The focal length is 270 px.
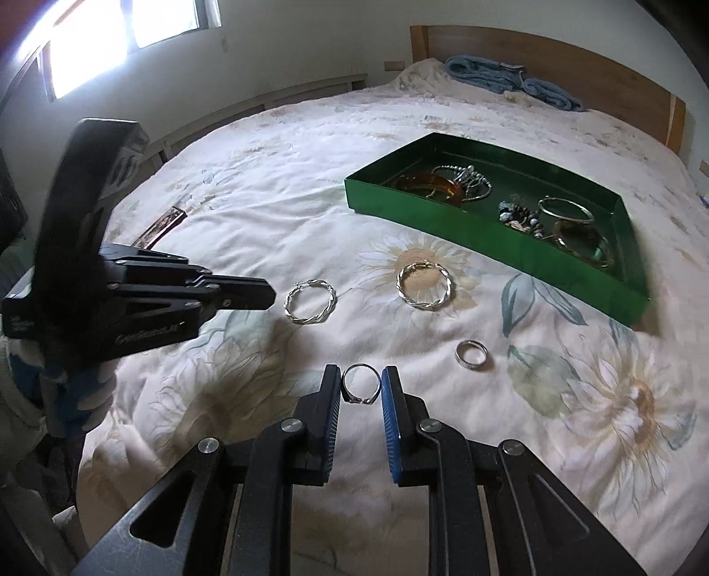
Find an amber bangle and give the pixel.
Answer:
[432,185]

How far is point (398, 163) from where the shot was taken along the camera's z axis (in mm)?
312

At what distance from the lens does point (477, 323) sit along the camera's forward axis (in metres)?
0.168

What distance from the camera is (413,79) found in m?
1.092

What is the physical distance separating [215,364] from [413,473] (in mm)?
159

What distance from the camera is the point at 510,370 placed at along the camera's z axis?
0.470 feet

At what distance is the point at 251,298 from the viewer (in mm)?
165

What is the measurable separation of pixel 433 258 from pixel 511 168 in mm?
249

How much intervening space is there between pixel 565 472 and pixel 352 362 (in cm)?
14.5

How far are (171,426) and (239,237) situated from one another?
203mm

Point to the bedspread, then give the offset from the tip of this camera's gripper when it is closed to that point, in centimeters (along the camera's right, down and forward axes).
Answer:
[266, 200], offset (-12.3, -16.7, 19.1)

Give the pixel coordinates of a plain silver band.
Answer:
(472, 355)

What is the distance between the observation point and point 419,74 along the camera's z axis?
1.090 metres

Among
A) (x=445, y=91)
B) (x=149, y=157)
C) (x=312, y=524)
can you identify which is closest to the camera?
(x=312, y=524)

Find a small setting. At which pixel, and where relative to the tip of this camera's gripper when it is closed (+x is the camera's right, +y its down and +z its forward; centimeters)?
[362, 383], offset (0.0, 1.0, 2.2)

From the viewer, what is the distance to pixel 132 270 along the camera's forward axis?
0.126 m

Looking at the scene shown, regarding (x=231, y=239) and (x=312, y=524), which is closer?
(x=312, y=524)

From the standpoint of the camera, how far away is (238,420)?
141 mm

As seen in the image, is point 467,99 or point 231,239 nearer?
point 231,239

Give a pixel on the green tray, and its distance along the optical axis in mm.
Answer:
[488, 248], 203 mm

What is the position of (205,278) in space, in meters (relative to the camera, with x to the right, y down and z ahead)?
(-0.099, -0.015, 0.155)

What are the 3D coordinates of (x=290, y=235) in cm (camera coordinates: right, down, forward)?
(-6.9, -6.5, 25.6)
